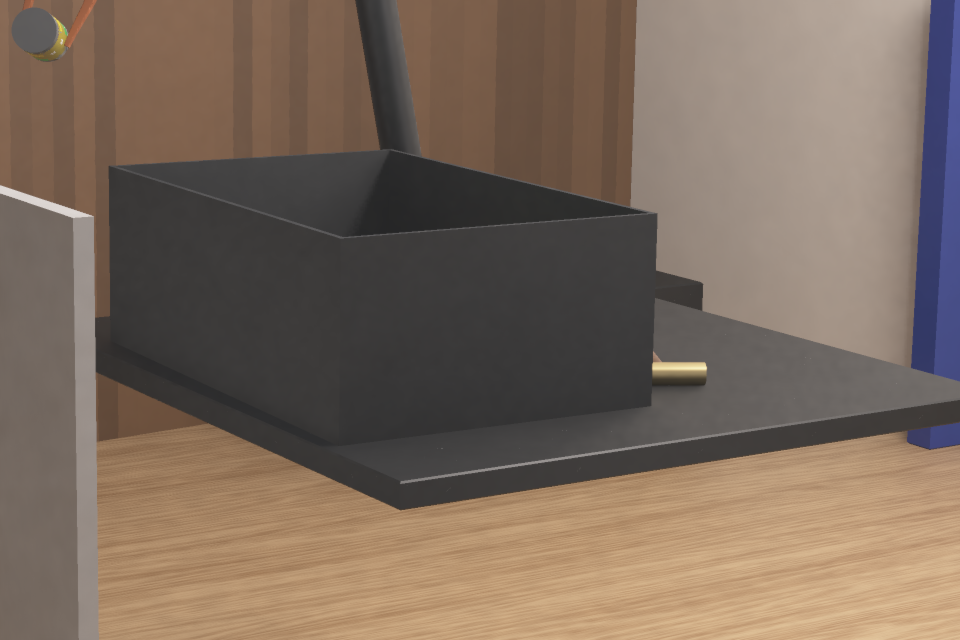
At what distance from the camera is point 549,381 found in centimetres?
270.7

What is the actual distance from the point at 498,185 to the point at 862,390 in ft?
1.66

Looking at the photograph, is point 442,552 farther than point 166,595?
Yes

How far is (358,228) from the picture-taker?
3232 mm

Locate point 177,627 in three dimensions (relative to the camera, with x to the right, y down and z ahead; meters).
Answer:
(-0.536, 0.544, 4.370)

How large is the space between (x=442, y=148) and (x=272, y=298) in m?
3.52

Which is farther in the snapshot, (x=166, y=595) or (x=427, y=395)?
(x=166, y=595)

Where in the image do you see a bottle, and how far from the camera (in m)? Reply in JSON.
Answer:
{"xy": [39, 34], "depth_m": 3.054}

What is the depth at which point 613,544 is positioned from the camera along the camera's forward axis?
4.93 m

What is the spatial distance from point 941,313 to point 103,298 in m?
1.92

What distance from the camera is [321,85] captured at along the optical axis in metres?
5.90

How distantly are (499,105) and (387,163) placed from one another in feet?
10.02

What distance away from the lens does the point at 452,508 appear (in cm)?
516.7

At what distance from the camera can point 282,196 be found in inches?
124.59

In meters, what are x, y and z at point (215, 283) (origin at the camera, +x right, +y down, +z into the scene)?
(-0.300, -0.041, 2.804)

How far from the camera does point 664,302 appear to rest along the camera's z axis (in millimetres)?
3400

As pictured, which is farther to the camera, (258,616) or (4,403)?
(258,616)

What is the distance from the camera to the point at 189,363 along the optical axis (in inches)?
113.54
